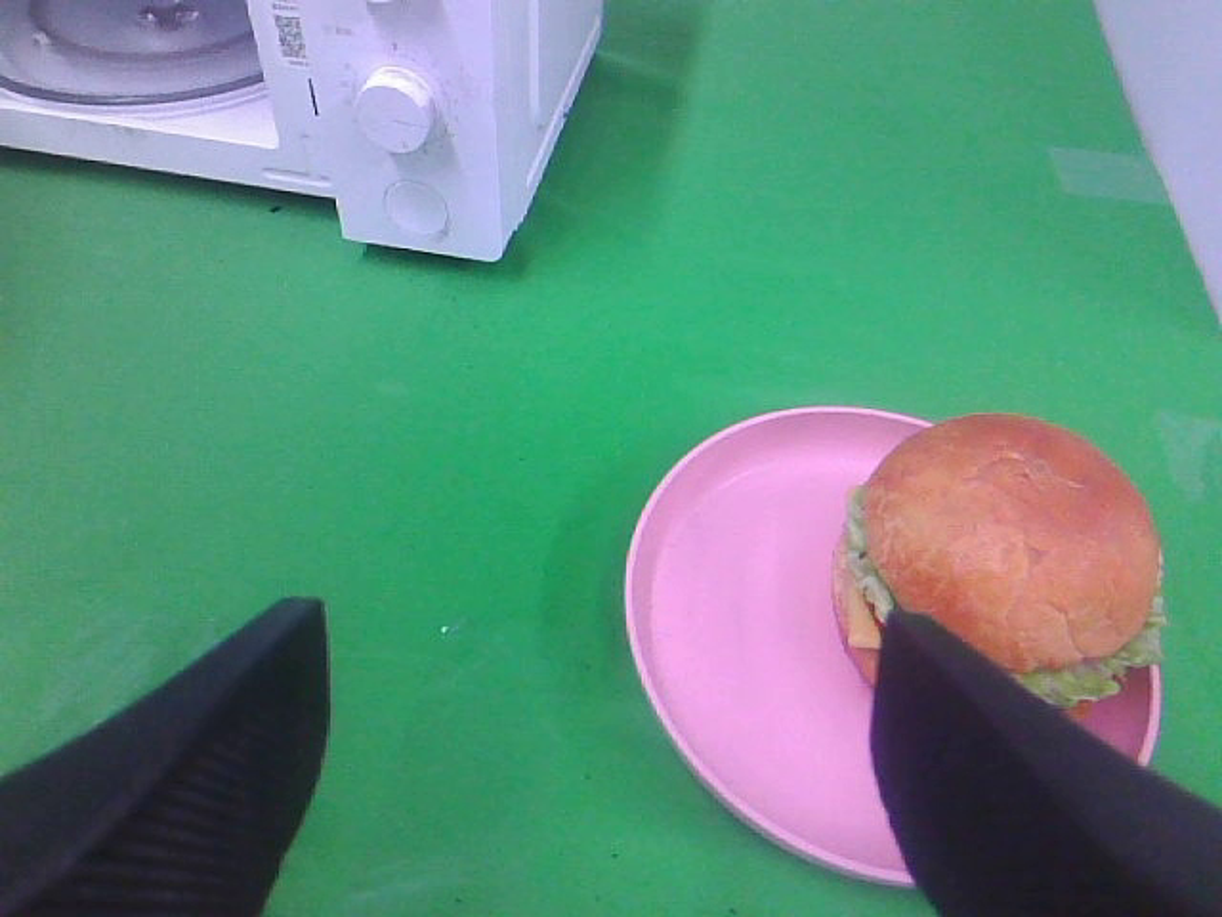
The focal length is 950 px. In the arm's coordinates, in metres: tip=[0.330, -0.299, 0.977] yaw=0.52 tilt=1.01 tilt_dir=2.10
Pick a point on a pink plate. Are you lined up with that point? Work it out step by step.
Pink plate: at (736, 650)
Where the gripper would land if it went straight down: below the picture
Gap right in the picture ≈ 0.053 m
Gap up in the picture ≈ 0.108 m
Picture right, in the arm's axes = (cos(yaw), sin(yaw)) = (cos(0.52), sin(0.52)) = (0.868, 0.497)
Picture up, in the arm's axes = (-sin(yaw), cos(yaw)) = (-0.497, 0.868)
Move = gap right × picture right + gap up × picture up = 0.053 × (0.868, 0.497) + 0.108 × (-0.497, 0.868) = (-0.008, 0.120) m
New position = tip + move = (0.330, -0.299) + (-0.008, 0.120) = (0.322, -0.179) m
Distance to move = √((-0.008)² + 0.120²) = 0.120 m
Lined up (within 0.02 m)? 0.120 ≥ 0.02, so no
